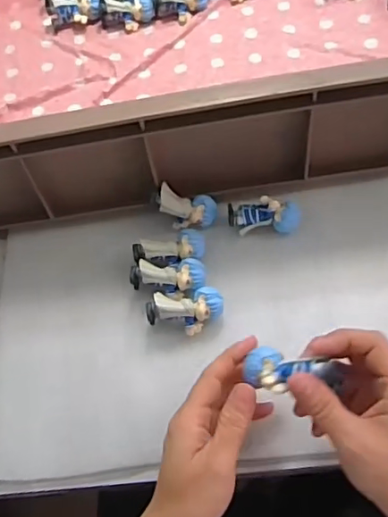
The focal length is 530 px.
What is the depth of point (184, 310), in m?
0.43
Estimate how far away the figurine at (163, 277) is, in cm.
45.7
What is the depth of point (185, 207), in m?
0.47
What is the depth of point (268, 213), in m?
0.46
